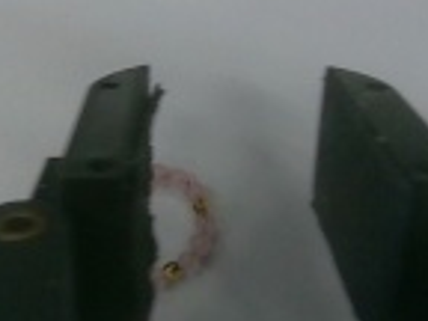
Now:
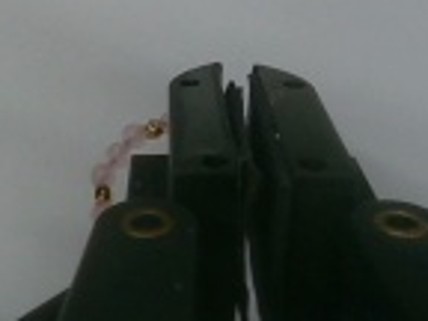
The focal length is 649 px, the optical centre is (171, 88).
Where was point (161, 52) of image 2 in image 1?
[120, 50]
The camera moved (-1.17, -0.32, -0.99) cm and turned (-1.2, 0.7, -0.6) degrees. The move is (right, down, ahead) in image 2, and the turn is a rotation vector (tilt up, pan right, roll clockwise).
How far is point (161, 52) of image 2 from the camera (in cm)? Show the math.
Same point in image 1: (120, 50)
Lens distortion: small
With the camera's turn undone = (120, 50) rotated by (1.2, -0.7, 0.6) degrees = (112, 36)
Parallax in x = 112 - 161 = -49 px
Pixels from centre = 112 - 171 = -59 px
Depth = (focal length × move right - pixels from centre × move ahead) / parallax = (649 × (-1.17) - (-59) × (-0.99)) / (-49) = (-759.33 - 58.41) / (-49) = -817.74 / (-49) = 16.7 cm
